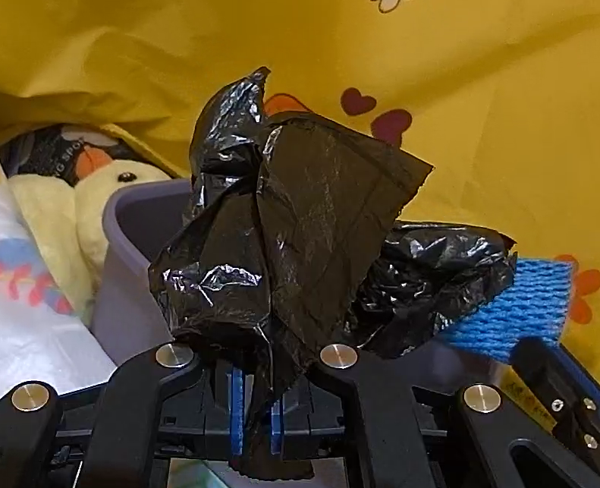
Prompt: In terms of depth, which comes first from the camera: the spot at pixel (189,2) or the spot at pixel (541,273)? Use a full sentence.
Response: In this photo, of the spot at pixel (189,2) and the spot at pixel (541,273), the one closer to the camera is the spot at pixel (541,273).

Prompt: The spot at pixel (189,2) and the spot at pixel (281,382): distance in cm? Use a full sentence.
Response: In the real scene, the spot at pixel (189,2) and the spot at pixel (281,382) are separated by 52.3 centimetres, point to point.

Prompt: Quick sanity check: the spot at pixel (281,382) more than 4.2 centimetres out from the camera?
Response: Yes.

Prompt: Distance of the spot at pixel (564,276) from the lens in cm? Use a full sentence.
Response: The spot at pixel (564,276) has a depth from the camera of 20.6 centimetres.

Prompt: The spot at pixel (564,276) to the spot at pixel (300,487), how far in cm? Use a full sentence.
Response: The vector from the spot at pixel (564,276) to the spot at pixel (300,487) has a length of 16.1 centimetres.

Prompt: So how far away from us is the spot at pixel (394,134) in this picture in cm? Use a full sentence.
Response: The image puts the spot at pixel (394,134) at a depth of 47.4 centimetres.

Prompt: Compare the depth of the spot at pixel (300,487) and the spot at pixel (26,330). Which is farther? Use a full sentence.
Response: When the spot at pixel (300,487) and the spot at pixel (26,330) are compared by camera distance, the farther is the spot at pixel (26,330).

